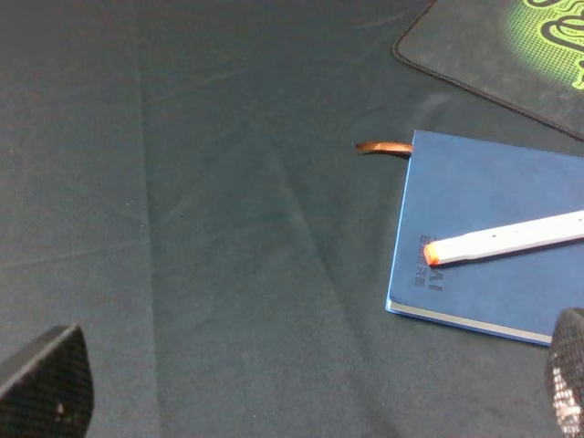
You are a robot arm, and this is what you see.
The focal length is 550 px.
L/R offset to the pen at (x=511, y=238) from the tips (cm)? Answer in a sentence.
For the fingers to line up with the pen at (x=511, y=238), the hand should shift 14 centimetres right.
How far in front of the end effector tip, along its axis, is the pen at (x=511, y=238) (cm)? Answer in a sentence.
The fingertips would draw even with the pen at (x=511, y=238) after a forward move of 23 centimetres.
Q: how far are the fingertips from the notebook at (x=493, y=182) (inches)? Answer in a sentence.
The gap from the gripper tips to the notebook at (x=493, y=182) is around 13 inches.
